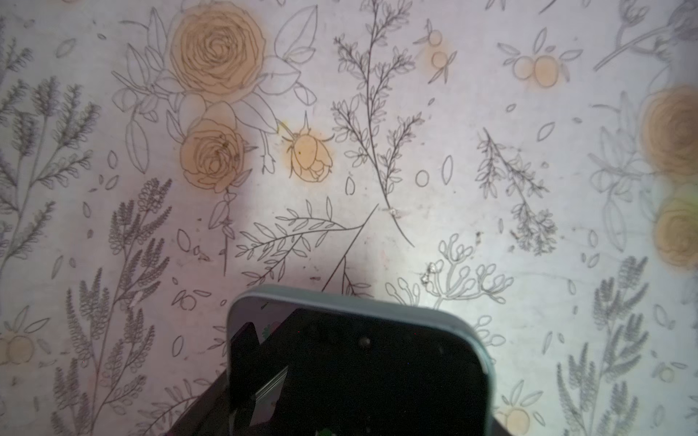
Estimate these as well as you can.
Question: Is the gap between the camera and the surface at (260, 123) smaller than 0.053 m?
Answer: no

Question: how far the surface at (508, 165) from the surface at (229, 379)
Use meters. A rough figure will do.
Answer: Roughly 0.13 m.

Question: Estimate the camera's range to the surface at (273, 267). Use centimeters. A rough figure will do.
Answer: The depth is 10 cm.

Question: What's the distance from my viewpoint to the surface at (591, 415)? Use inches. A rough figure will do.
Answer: The surface at (591, 415) sits about 4 in away.

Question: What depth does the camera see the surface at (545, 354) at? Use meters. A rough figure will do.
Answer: I'd say 0.10 m.

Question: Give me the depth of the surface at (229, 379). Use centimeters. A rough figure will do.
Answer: Somewhere near 8 cm.

